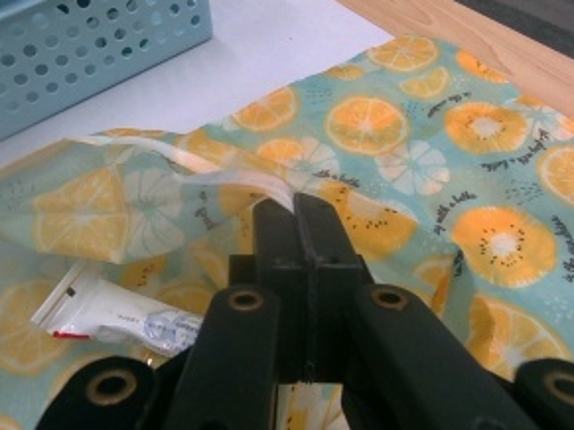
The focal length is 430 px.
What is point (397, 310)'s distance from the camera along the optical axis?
0.071 metres

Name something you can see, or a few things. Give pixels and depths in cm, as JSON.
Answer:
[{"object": "tube", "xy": [115, 316], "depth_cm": 17.0}]

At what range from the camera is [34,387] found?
19.5cm

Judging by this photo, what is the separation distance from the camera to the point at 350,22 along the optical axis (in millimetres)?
348

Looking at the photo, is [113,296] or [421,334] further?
[113,296]

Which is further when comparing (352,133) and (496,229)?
(352,133)

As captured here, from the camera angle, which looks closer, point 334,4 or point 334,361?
point 334,361

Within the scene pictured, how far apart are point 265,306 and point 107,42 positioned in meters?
0.285

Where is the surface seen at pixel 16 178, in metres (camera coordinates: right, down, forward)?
(-0.112, -0.015, 0.169)

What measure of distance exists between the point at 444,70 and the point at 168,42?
0.659ft

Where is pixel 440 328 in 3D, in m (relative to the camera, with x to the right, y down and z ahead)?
(0.023, 0.017, 0.067)

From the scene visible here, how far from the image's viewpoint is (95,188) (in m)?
0.167

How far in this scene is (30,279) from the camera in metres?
0.211

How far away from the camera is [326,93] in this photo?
11.52 inches

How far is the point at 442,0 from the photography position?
39.1 centimetres

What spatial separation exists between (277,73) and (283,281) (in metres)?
0.265

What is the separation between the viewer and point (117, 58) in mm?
301

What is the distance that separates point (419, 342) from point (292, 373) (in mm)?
27
